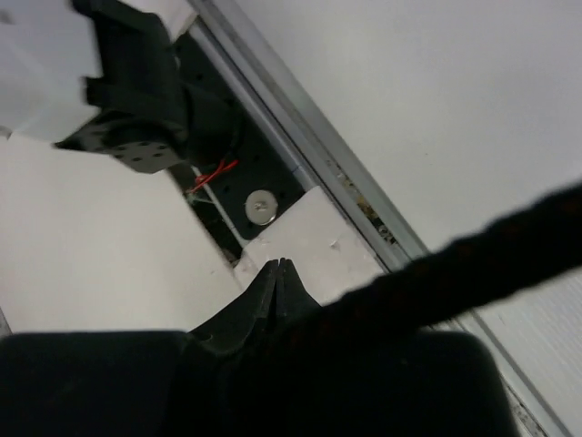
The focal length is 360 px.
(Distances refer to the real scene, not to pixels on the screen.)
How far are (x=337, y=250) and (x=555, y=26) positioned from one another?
0.620 ft

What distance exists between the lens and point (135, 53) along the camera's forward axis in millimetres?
199

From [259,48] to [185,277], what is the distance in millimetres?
220

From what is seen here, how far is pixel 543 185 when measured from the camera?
0.209m

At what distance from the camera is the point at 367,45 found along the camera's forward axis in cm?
25.6

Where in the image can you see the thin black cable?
[472,265]

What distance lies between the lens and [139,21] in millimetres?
204

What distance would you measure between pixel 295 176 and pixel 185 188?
0.123m

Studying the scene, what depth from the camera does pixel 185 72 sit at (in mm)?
331

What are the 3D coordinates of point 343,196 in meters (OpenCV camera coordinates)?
(0.038, -0.019, 0.272)

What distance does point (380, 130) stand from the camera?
0.835ft

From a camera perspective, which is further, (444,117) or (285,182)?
(285,182)

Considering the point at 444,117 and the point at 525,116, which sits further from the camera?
the point at 444,117

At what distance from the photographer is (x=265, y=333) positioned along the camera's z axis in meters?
0.079

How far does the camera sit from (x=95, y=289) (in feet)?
1.390

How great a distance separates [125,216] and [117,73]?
0.756 feet

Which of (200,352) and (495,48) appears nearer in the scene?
(200,352)

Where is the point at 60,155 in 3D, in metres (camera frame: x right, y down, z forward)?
(-0.292, -0.083, 0.447)
